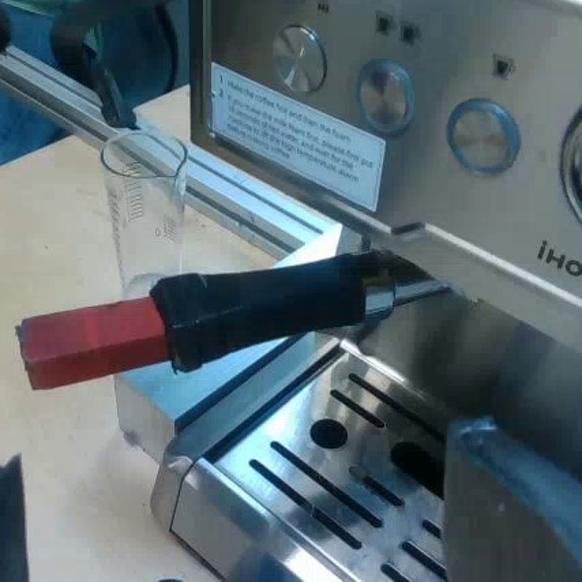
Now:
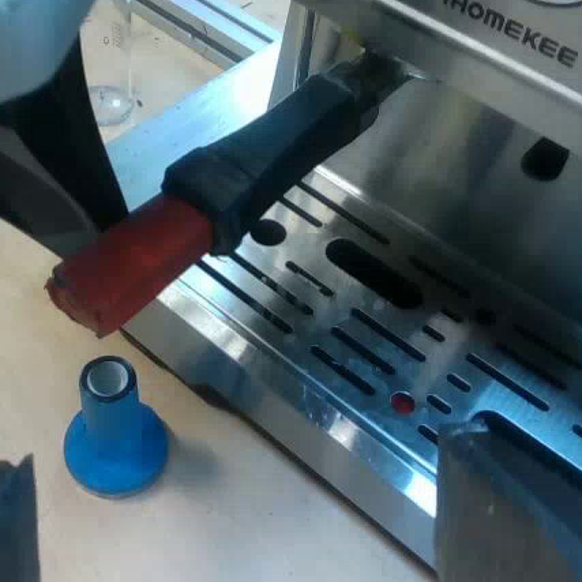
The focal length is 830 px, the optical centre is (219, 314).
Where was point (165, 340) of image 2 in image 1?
[222, 550]
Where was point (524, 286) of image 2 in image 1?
out of view
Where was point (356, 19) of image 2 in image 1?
[440, 263]
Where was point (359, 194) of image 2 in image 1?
[419, 391]
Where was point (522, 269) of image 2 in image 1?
out of view
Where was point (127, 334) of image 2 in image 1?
[179, 538]
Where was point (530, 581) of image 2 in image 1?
on the gripper
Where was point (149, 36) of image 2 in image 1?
[196, 223]
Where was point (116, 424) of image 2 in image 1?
out of view
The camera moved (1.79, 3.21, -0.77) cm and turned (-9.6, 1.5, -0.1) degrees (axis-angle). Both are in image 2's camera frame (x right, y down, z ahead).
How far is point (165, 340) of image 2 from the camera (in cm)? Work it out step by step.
Match in image 1: (222, 550)
Lens distortion: small
With the camera's turn undone = (222, 550) rotated by (9.6, -1.5, 0.1) degrees = (200, 405)
Disparity in y = 405 − 340 = 65 px
Pixels from centre = 405 − 314 = 91 px
Depth = (focal length × move down − pixels from centre × move ahead) ÷ disparity = (830 × 3.21 − 91 × (-0.77)) ÷ 65 = (2664.3 − (-70.07)) ÷ 65 = 2734.37 ÷ 65 = 42.1 cm
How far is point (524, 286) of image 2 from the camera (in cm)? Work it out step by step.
Match in image 1: out of view, so can't triangulate
Depth ≈ 41.1 cm
